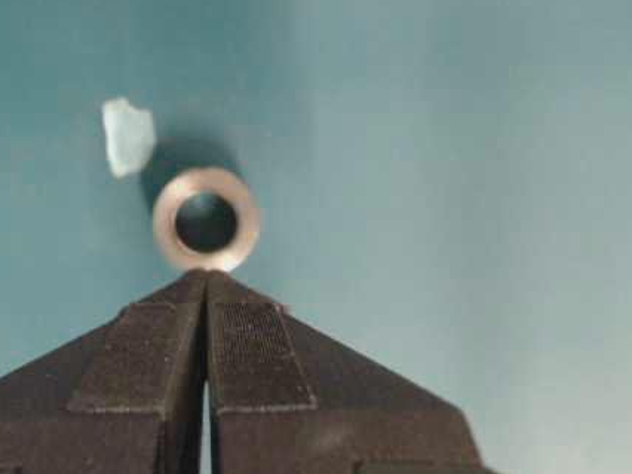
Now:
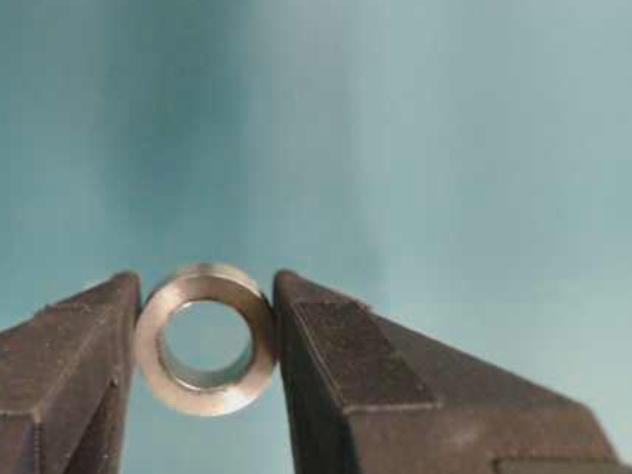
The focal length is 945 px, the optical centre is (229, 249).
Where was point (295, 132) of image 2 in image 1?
out of view
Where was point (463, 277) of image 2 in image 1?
[456, 87]
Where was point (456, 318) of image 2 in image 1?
[449, 125]
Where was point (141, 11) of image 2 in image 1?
out of view
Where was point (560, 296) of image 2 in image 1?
[545, 103]
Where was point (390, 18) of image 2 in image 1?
out of view
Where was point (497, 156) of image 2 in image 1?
out of view
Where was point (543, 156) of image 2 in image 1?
out of view
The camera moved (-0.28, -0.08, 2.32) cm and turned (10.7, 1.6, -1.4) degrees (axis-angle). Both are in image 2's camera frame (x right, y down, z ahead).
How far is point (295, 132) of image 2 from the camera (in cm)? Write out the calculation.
In image 1: out of view, so can't triangulate
Depth by eye ≈ 19.4 cm
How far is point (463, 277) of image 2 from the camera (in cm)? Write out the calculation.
In image 1: (456, 87)
Lens distortion: small
Without the rotation = (456, 87) rotated by (-10.7, -1.6, 1.4) degrees = (427, 271)
Disparity in x = 427 - 463 = -36 px
Pixels from centre = 427 - 229 = 198 px
Depth = (focal length × move right - pixels from centre × move ahead) / disparity = (945 × (-0.28) - 198 × 2.32) / (-36) = (-264.6 - 459.36) / (-36) = -723.96 / (-36) = 20.1 cm
